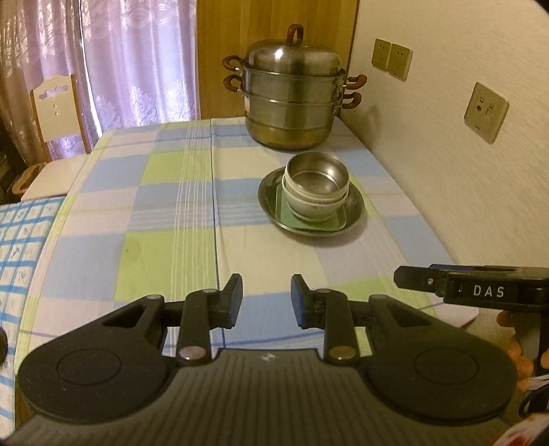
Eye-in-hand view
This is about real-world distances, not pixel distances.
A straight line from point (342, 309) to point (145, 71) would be 177.4 cm long.
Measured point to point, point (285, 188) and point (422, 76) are 43.1 cm apart.
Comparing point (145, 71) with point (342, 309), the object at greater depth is point (145, 71).
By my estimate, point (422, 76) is 45.3 cm from the camera.
